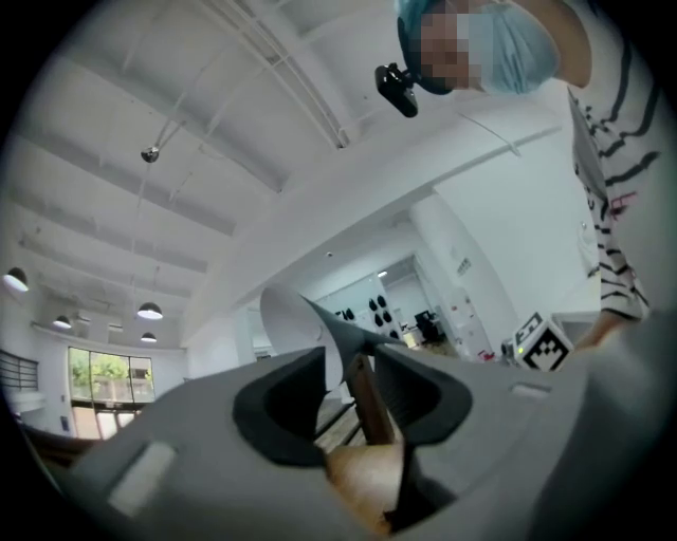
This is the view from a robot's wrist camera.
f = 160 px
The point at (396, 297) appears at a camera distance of 22 ft.
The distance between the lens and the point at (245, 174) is 7 ft.
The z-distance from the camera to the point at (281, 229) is 7 ft.
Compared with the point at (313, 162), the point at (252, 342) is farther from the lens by 2 ft.
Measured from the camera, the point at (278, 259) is 6 ft away.
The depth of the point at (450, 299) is 7 ft.
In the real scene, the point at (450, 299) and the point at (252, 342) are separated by 12 ft, point to point.
